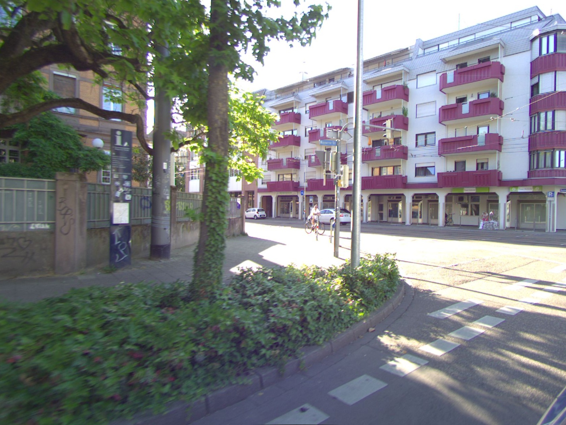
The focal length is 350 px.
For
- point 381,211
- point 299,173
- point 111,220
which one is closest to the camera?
point 111,220

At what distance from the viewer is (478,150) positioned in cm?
2880

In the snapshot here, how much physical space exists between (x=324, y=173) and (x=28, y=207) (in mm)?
9542

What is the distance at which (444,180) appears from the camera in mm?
29969

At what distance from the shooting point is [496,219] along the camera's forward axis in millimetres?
28031

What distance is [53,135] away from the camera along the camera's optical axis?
754 inches

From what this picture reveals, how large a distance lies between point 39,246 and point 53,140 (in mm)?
15217

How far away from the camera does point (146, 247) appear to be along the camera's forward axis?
30.8ft

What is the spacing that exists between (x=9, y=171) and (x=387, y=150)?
28.5m

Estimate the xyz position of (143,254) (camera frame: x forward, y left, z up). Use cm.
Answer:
(933, 361, -105)

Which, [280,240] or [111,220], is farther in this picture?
[280,240]

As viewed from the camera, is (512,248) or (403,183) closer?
(512,248)

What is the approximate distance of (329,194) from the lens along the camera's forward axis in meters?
43.8

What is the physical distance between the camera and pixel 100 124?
24065mm

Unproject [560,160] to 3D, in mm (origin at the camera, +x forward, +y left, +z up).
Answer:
(24975, -20474, 3655)

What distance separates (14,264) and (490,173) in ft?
98.6

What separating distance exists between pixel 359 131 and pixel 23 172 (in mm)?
18244

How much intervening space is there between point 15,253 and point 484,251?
13283 millimetres

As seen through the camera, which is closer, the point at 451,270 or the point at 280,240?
the point at 451,270

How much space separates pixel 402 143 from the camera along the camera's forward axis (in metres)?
32.7

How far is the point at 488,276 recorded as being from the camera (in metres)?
8.95

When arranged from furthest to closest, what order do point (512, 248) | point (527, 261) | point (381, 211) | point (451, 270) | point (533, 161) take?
1. point (381, 211)
2. point (533, 161)
3. point (512, 248)
4. point (527, 261)
5. point (451, 270)

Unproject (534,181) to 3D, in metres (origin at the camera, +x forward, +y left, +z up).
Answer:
(25.30, -18.75, 2.18)
